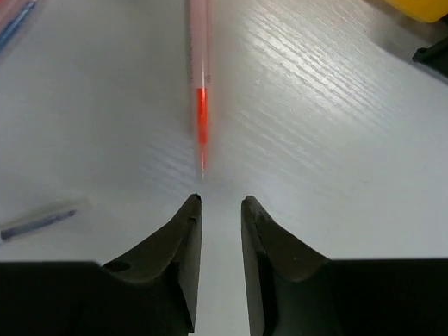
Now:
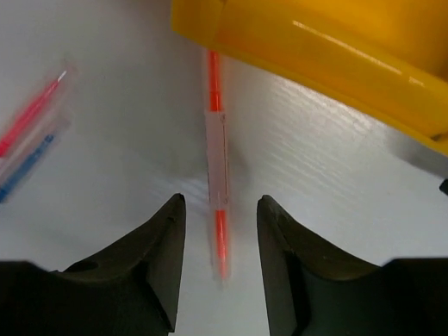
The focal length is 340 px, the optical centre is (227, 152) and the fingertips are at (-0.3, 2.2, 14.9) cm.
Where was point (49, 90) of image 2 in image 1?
out of view
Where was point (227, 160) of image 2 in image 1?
[209, 34]
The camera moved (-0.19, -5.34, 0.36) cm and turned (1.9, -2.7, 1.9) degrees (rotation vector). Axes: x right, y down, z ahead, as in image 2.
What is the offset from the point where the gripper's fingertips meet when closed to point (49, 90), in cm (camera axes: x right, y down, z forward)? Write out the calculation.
Match in image 1: out of view, so can't triangulate
Estimated depth ≈ 14.8 cm
Right of the camera = (x − centre x) × depth ÷ focal length = (49 − 227) × 14.8 ÷ 340 = -7.7 cm
Down from the camera = (y − centre y) × depth ÷ focal length = (90 − 152) × 14.8 ÷ 340 = -2.7 cm
Offset = (right, down, depth) − fingertips = (-7.7, -2.7, 14.8) − (-0.3, 2.2, 14.9) = (-7.4, -4.9, -0.1) cm
Between the fingers? no
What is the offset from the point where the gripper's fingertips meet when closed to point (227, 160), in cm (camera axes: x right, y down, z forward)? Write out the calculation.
Match in image 1: (209, 34)
Lens distortion: small
With the camera's turn undone = (209, 34) rotated by (-1.9, 2.7, -1.9) degrees = (221, 47)
Shift in y = 47 − 160 = -113 px
Pixels from centre = 47 − 152 = -105 px
Depth = (focal length × move down − pixels from centre × move ahead) ÷ shift = (340 × (-5.34) − (-105) × 0.36) ÷ (-113) = (-1815.6 − (-37.8)) ÷ (-113) = -1777.8 ÷ (-113) = 15.7 cm
Right of the camera = (x − centre x) × depth ÷ focal length = (227 − 227) × 15.7 ÷ 340 = 0.0 cm
Down from the camera = (y − centre y) × depth ÷ focal length = (160 − 152) × 15.7 ÷ 340 = 0.4 cm
Offset = (right, down, depth) − fingertips = (0.0, 0.4, 15.7) − (-0.3, 2.2, 14.9) = (0.3, -1.8, 0.8) cm
Between the fingers? no
